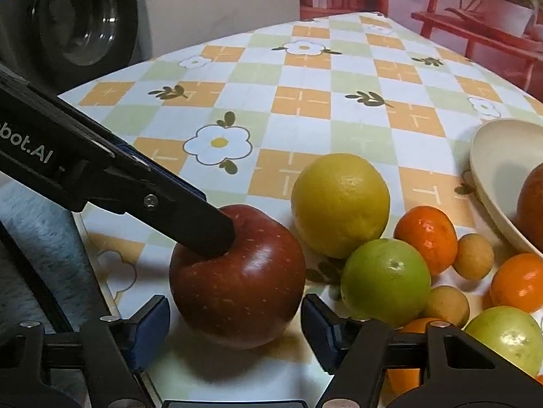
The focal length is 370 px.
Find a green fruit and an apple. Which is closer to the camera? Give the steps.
Green fruit: pixel (385, 279), depth ≈ 15.1 cm
Apple: pixel (241, 298), depth ≈ 12.4 cm
Comparison: 12.4 < 15.1
Closer to the camera: apple
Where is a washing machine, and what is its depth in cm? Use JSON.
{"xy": [76, 45], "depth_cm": 103.3}
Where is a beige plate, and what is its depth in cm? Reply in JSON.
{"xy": [507, 148], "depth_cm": 25.5}
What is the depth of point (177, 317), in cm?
18.8
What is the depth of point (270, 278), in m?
0.127
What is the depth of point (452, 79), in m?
0.370
